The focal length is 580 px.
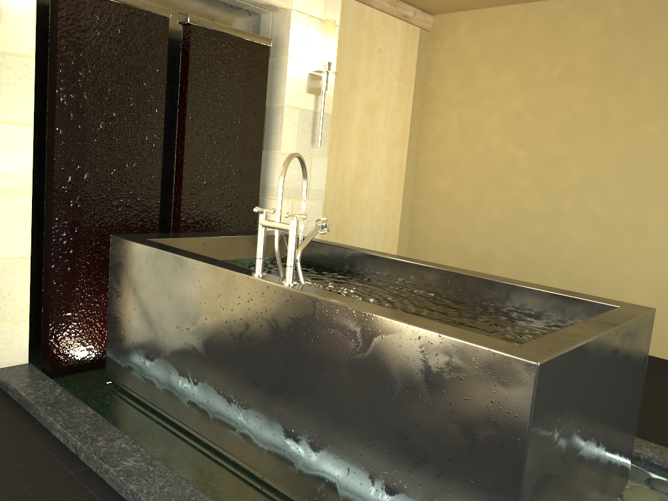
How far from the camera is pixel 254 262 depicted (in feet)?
9.92

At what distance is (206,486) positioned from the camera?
204 centimetres

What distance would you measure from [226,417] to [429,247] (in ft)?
11.9

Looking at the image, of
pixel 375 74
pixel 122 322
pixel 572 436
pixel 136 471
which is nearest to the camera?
pixel 572 436

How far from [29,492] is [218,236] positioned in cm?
148

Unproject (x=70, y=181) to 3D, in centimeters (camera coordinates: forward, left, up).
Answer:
(288, 131, 30)

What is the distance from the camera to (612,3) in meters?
4.37

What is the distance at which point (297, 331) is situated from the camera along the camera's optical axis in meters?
1.94

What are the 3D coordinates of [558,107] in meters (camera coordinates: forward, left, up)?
(4.67, -1.81, 1.08)

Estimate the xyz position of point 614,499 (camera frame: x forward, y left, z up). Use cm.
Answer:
(216, -105, -96)

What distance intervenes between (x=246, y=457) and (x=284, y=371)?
0.42m

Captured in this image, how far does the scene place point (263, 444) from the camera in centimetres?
207

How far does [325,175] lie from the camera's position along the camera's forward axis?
4.20 m

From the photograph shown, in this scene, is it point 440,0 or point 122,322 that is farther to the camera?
point 440,0

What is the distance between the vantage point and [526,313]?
7.89ft

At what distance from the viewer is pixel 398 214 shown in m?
5.50

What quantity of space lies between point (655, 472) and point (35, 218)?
3.20 meters

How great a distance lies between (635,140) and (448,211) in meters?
1.67

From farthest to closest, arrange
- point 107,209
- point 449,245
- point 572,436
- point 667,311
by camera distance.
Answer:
1. point 449,245
2. point 667,311
3. point 107,209
4. point 572,436

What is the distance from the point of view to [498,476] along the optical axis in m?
1.46

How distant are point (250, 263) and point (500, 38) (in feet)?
10.8

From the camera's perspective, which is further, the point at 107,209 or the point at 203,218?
the point at 203,218

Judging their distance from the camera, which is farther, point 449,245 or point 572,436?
point 449,245
